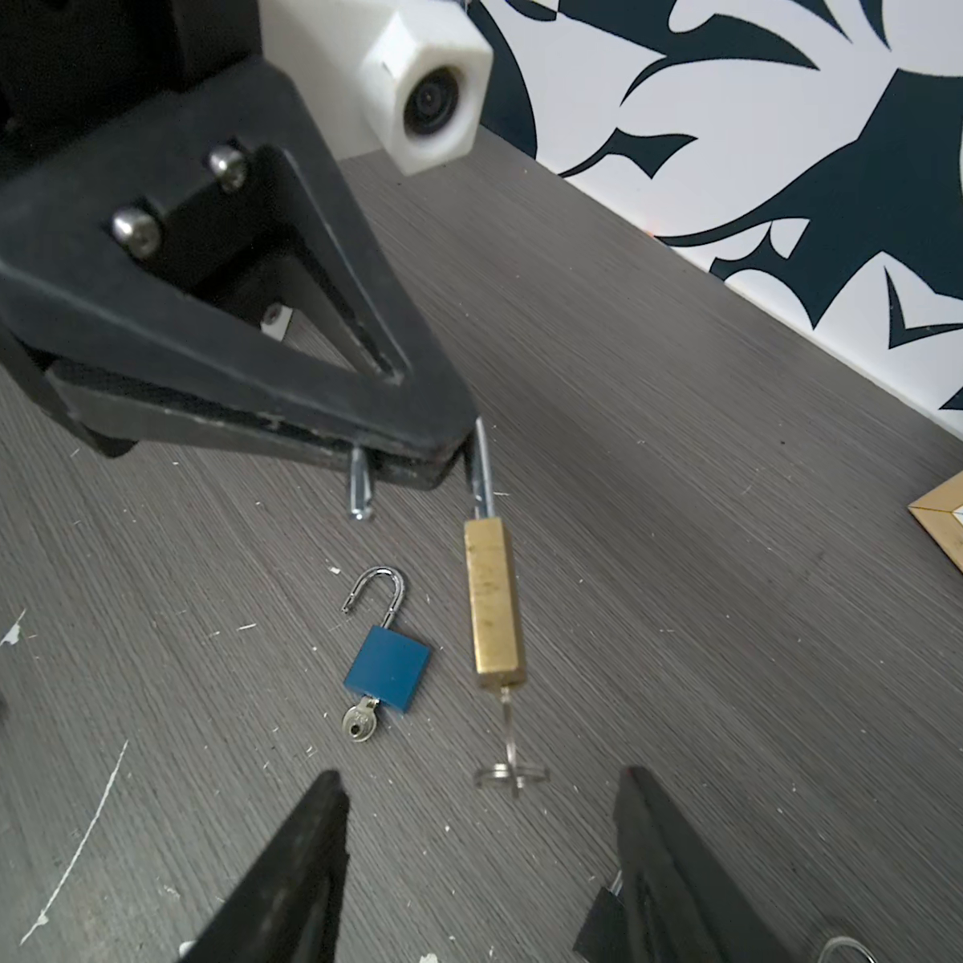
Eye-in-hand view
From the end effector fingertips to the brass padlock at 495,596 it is 0.032m.
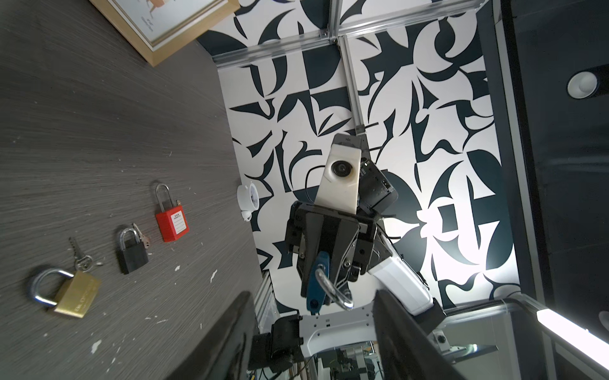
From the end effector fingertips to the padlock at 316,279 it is 0.073m.
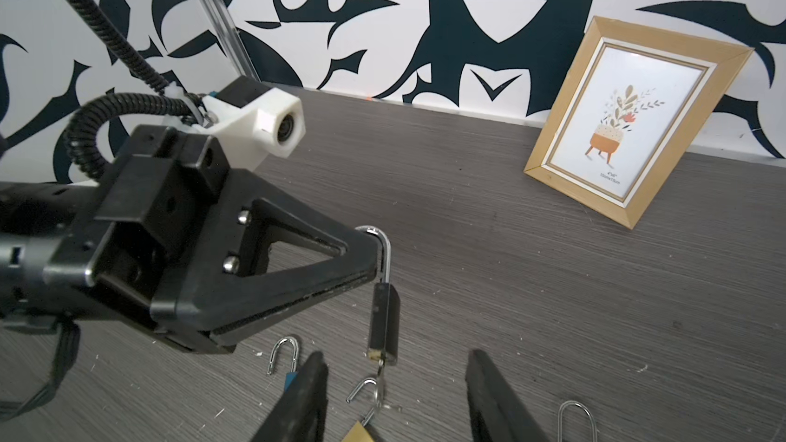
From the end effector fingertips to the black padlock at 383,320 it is 0.046m.
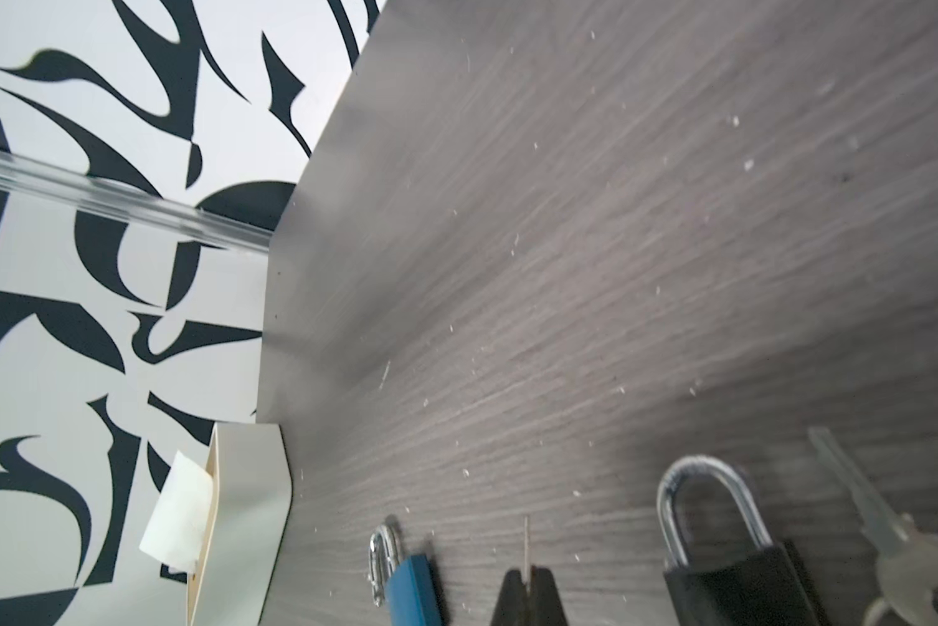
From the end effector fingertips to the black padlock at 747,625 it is 0.049m.
